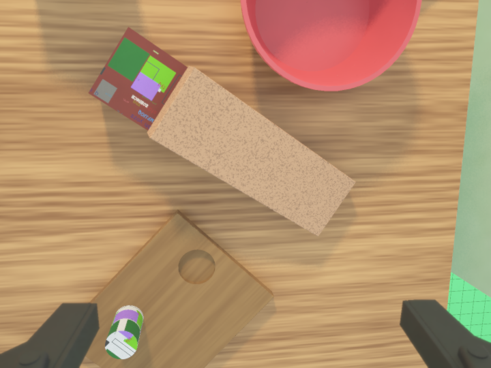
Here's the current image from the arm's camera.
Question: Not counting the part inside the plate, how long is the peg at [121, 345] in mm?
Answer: Roughly 42mm

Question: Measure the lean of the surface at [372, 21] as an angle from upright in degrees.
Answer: Roughly 24 deg

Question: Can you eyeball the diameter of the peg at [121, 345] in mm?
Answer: Roughly 25mm

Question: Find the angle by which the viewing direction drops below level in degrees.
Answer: Roughly 77 deg

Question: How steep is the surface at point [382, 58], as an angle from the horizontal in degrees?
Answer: Roughly 80 deg

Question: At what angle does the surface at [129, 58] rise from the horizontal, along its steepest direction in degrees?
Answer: Roughly 0 deg

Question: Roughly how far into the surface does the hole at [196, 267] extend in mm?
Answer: Roughly 5mm

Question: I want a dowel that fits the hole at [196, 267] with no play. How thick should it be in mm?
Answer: Roughly 34mm

